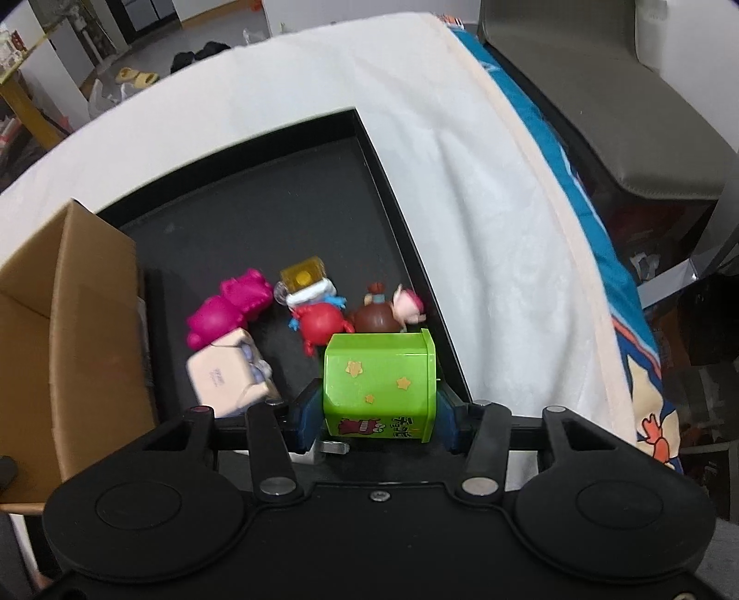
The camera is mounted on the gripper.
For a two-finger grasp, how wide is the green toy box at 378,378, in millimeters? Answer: approximately 42 mm
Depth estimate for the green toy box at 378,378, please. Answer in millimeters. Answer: approximately 126 mm
